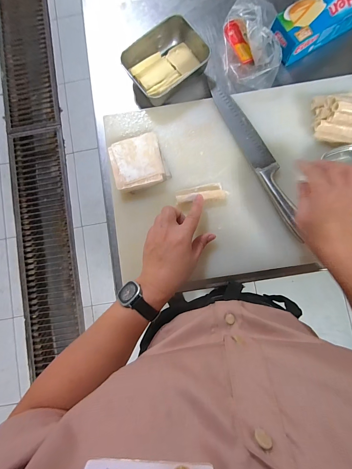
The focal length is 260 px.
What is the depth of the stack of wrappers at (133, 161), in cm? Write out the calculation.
Edge pixels: (112, 170), (162, 157)
Actual size ≈ 8.8 cm
Size in the image = √((162 - 112)² + (170 - 157)²) = 52 px
Distance from the camera = focal length × actual size / size in the image = 260 × 8.8 / 52 = 44.0 cm
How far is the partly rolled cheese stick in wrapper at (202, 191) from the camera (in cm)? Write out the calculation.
Edge pixels: (175, 198), (227, 192)
Actual size ≈ 8.6 cm
Size in the image = √((227 - 175)² + (198 - 192)²) = 52 px
Distance from the camera = focal length × actual size / size in the image = 260 × 8.6 / 52 = 43.0 cm
